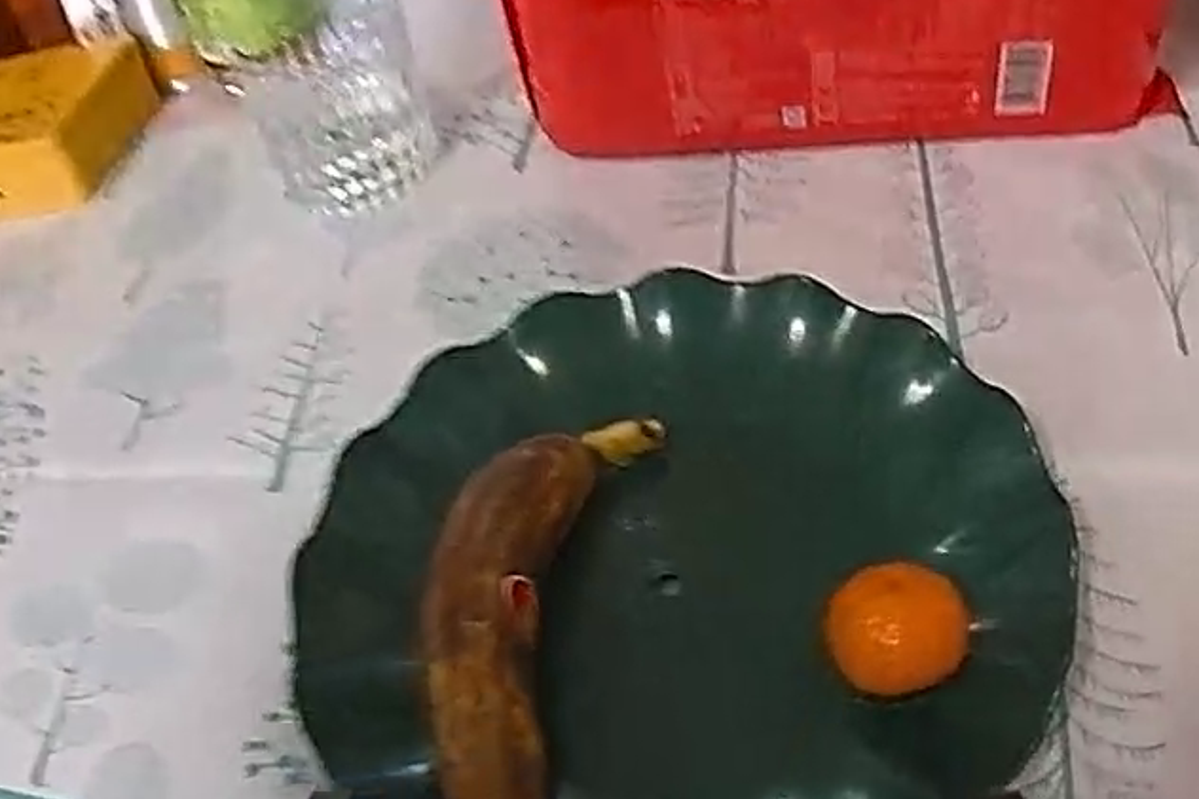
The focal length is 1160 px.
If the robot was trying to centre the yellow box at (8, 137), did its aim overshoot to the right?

yes

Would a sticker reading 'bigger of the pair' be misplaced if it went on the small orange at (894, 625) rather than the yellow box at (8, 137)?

yes

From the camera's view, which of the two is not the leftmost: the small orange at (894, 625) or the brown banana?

the small orange

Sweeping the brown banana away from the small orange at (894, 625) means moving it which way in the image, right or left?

left

